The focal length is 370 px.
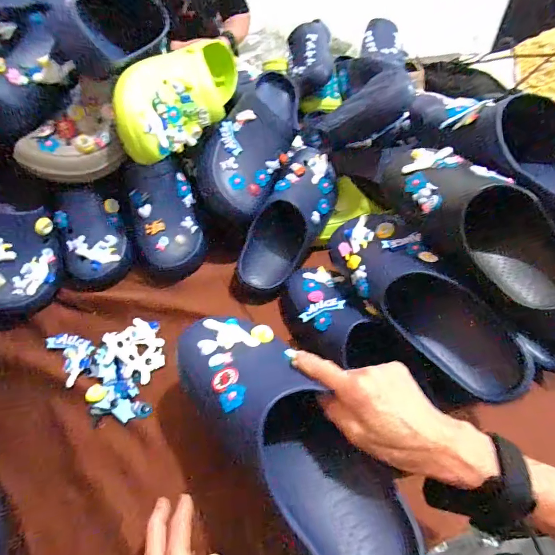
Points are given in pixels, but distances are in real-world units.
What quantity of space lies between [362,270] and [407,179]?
126mm

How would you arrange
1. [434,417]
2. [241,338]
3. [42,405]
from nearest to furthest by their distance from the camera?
1. [434,417]
2. [241,338]
3. [42,405]

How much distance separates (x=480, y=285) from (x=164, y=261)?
442mm

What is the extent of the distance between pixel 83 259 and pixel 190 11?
2.864ft

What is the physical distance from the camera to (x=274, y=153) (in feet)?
1.989

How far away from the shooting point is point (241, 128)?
585 millimetres

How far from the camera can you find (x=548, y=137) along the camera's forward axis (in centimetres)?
41.1

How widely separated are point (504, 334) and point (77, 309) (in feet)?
1.901

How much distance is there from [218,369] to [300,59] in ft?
2.981

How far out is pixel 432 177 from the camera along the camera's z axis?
44.7cm

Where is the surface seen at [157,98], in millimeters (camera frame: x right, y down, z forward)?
(-165, -247, 512)

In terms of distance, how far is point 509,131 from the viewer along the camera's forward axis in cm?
43.0

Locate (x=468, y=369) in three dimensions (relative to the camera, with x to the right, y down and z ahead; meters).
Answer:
(0.221, 0.107, 0.429)

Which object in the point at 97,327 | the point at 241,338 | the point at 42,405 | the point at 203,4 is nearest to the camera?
the point at 241,338

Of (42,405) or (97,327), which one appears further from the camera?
(97,327)

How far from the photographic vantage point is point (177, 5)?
1.036m

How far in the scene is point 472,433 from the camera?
0.993 ft

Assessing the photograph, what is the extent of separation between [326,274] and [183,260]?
231 millimetres

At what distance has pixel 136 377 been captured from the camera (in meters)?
0.504

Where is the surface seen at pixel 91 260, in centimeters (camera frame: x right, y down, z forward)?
(-28.9, -2.6, 57.4)

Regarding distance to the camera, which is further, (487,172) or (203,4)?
(203,4)

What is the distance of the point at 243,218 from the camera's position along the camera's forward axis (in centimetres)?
59.2

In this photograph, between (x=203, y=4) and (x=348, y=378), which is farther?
(x=203, y=4)
